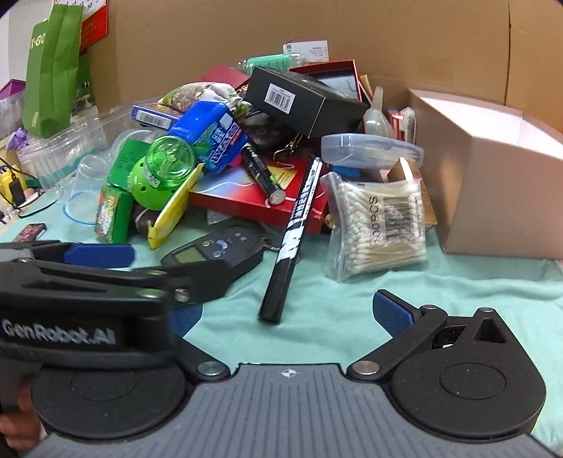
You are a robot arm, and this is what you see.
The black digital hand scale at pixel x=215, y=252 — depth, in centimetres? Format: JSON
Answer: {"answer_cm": 21.0}
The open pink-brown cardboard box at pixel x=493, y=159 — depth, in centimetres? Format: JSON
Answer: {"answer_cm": 15.9}
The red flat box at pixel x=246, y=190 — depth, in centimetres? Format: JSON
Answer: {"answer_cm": 24.8}
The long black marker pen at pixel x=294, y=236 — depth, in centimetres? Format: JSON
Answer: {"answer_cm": 19.3}
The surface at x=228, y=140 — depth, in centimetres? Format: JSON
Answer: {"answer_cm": 24.9}
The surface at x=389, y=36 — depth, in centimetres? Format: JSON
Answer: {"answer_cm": 33.6}
